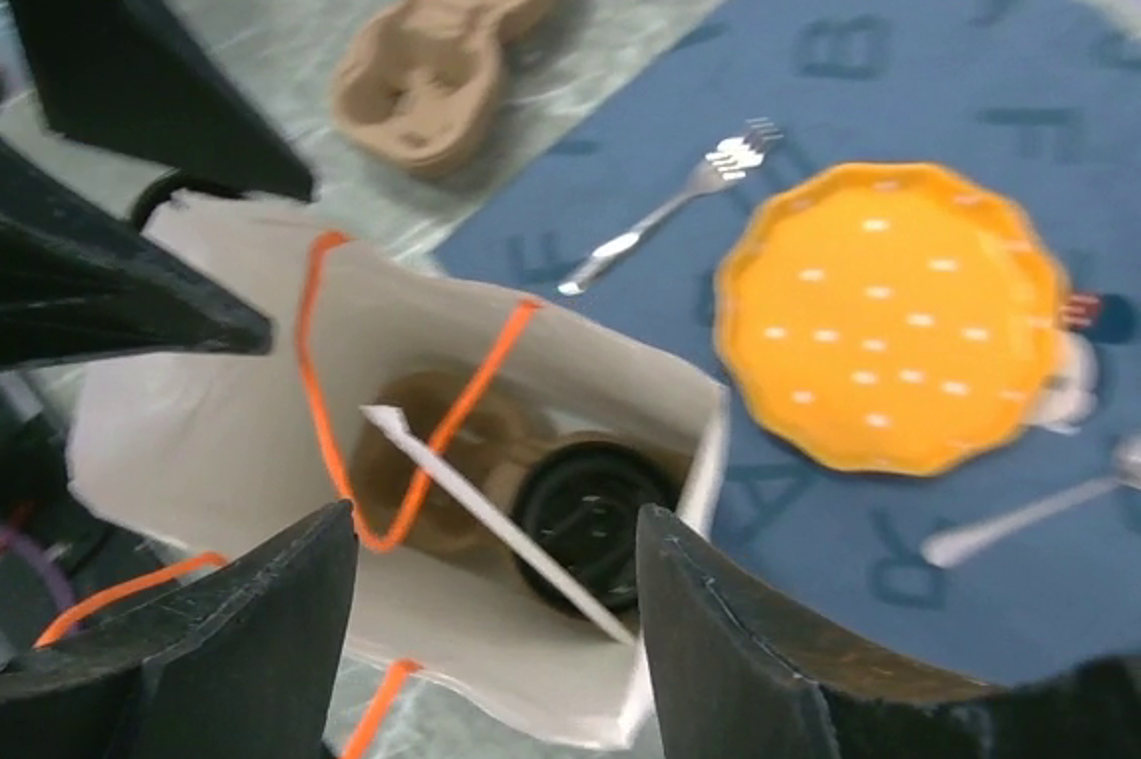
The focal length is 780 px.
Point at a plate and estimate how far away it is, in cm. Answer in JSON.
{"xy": [891, 297], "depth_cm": 48.3}
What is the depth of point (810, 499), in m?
0.479
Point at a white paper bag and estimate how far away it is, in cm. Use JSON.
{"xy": [193, 450], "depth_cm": 32.0}
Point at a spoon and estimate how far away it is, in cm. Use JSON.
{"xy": [953, 545], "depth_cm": 46.0}
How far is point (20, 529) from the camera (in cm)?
57.0
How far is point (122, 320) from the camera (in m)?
0.195
